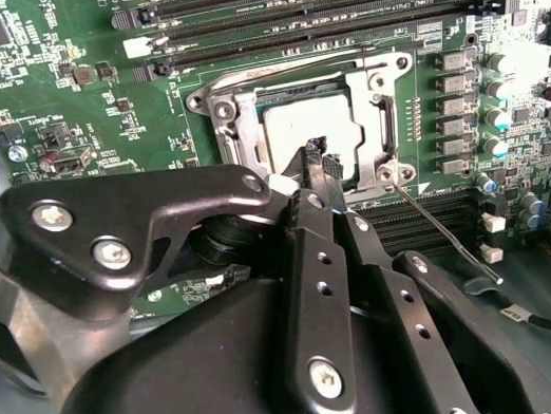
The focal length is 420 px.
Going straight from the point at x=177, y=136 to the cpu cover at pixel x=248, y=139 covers 0.034 metres.
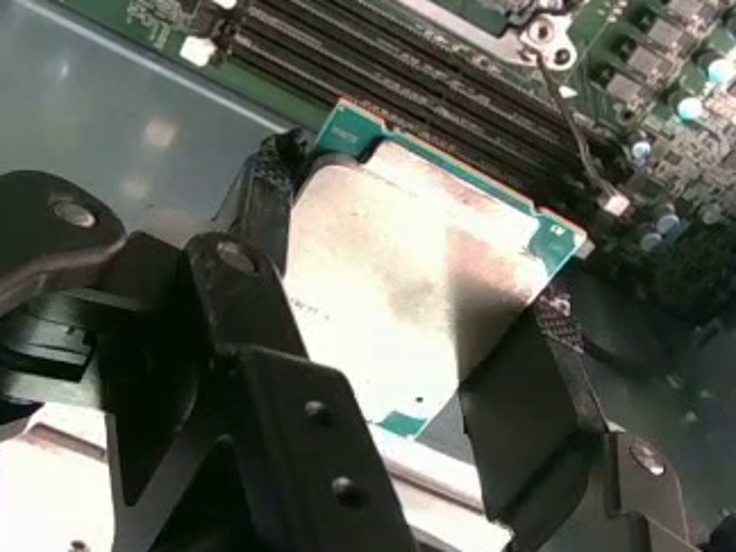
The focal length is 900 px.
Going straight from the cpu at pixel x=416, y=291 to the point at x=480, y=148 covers 0.182 metres.
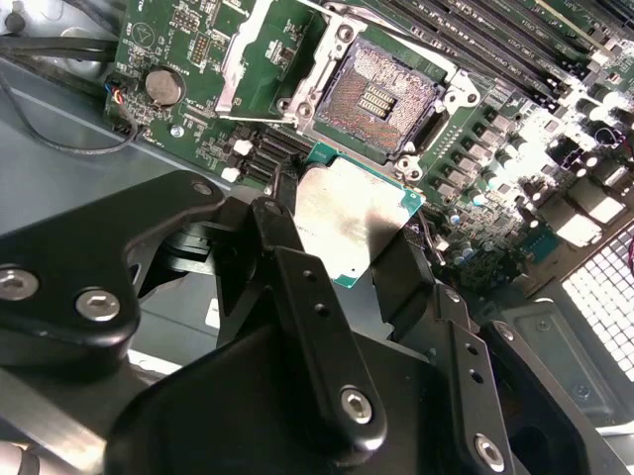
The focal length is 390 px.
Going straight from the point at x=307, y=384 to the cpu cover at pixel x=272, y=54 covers 0.197 metres.
